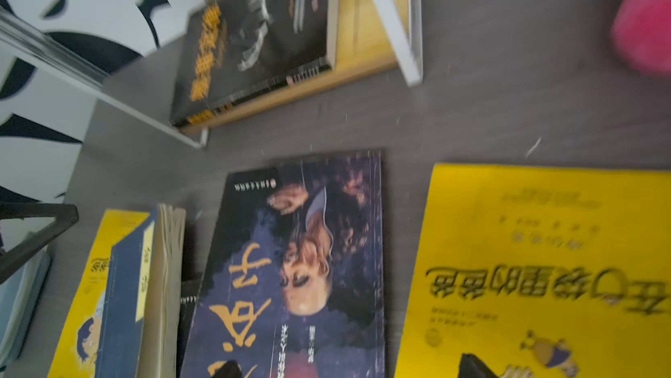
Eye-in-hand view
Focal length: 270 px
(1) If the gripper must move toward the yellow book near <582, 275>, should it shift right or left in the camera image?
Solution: right
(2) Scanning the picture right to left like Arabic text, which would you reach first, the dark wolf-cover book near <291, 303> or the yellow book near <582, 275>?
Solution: the yellow book
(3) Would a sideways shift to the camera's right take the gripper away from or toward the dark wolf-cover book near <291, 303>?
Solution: away from
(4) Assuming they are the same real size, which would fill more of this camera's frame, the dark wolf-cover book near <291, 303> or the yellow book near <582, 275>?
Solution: the yellow book
